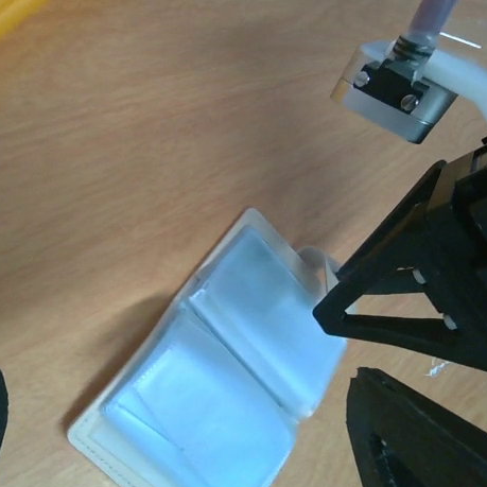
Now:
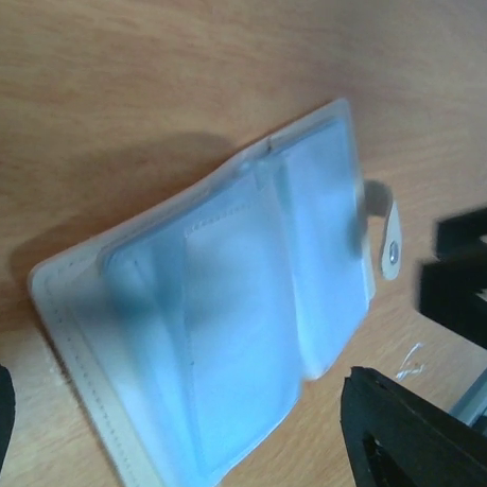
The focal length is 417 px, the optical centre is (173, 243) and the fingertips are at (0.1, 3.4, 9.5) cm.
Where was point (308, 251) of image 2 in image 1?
[256, 333]
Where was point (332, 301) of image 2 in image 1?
[299, 354]
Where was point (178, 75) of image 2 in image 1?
[114, 278]
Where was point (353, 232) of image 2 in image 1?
[301, 291]
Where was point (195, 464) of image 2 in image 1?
out of view
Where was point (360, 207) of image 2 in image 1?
[301, 271]
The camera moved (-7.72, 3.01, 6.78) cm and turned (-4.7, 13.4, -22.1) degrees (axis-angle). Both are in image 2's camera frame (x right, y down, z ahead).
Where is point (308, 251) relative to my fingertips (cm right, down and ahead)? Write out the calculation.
In image 1: (256, 333)
Lens distortion: small
With the camera's turn undone = (256, 333) rotated by (4.7, -13.4, 22.1) degrees = (127, 303)
Shift in x = 127 − 308 = -181 px
Pixels from centre = 127 − 173 = -46 px
Depth = (focal length × move right − pixels from centre × move ahead) ÷ shift = (417 × (-7.72) − (-46) × 6.78) ÷ (-181) = (-3219.24 − (-311.88)) ÷ (-181) = -2907.36 ÷ (-181) = 16.1 cm
Right of the camera = (x − centre x) × depth ÷ focal length = (308 − 173) × 16.1 ÷ 417 = 5.2 cm
Down from the camera = (y − centre y) × depth ÷ focal length = (251 − 243) × 16.1 ÷ 417 = 0.3 cm
From the fingertips = (right, down, depth) − fingertips = (5.2, 0.3, 16.1) − (0.1, 3.4, 9.5) = (5.1, -3.1, 6.6) cm
Between the fingers? no
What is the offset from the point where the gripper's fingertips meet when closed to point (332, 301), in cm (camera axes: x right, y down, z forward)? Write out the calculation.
In image 1: (299, 354)
Lens distortion: small
With the camera's turn undone = (299, 354) rotated by (4.7, -13.4, 22.1) degrees = (157, 335)
Shift in x = 157 − 332 = -175 px
Pixels from centre = 157 − 173 = -16 px
Depth = (focal length × move right − pixels from centre × move ahead) ÷ shift = (417 × (-7.72) − (-16) × 6.78) ÷ (-175) = (-3219.24 − (-108.48)) ÷ (-175) = -3110.76 ÷ (-175) = 17.8 cm
Right of the camera = (x − centre x) × depth ÷ focal length = (332 − 173) × 17.8 ÷ 417 = 6.8 cm
Down from the camera = (y − centre y) × depth ÷ focal length = (301 − 243) × 17.8 ÷ 417 = 2.5 cm
From the fingertips = (right, down, depth) − fingertips = (6.8, 2.5, 17.8) − (0.1, 3.4, 9.5) = (6.7, -0.9, 8.3) cm
Between the fingers? no
